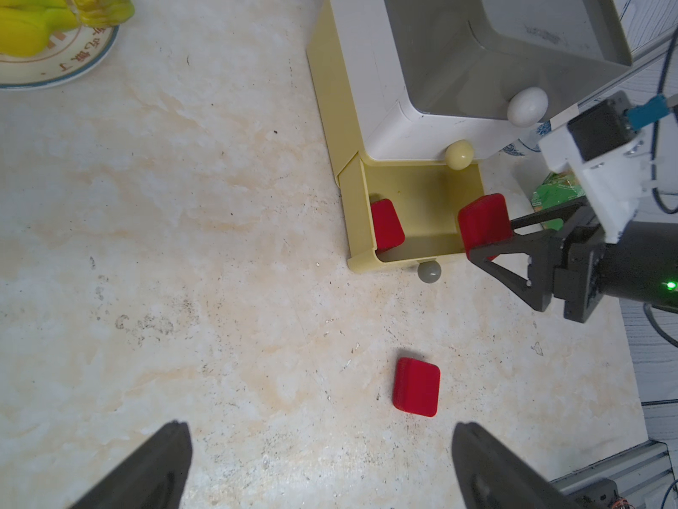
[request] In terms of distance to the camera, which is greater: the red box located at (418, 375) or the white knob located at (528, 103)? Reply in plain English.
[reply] I'd go with the red box.
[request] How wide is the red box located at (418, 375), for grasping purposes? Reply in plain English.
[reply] Close to 2.1 in.
